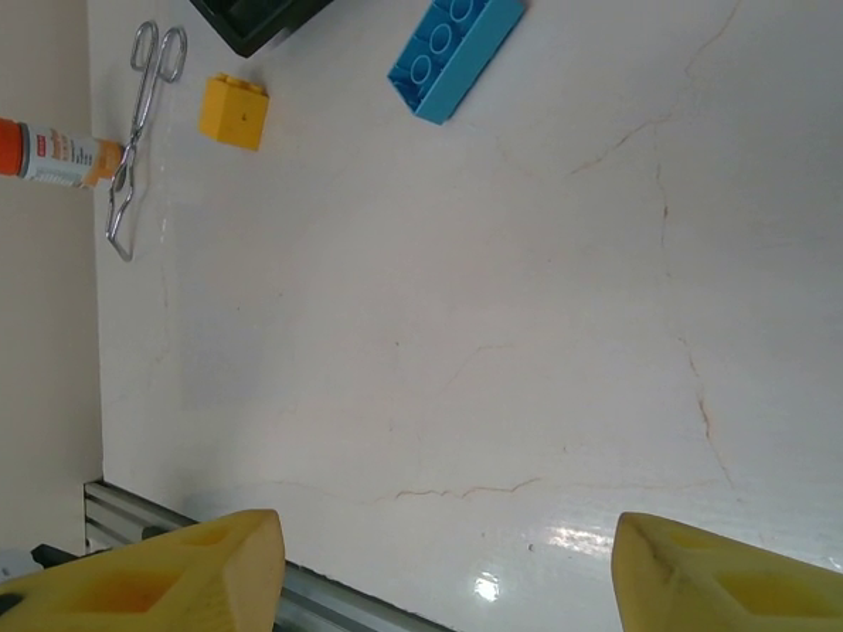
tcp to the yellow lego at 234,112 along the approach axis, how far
33.7 cm
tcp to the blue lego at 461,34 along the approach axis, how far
21.5 cm
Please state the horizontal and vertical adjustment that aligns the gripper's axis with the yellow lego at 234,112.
left 14.6 cm and up 4.1 cm
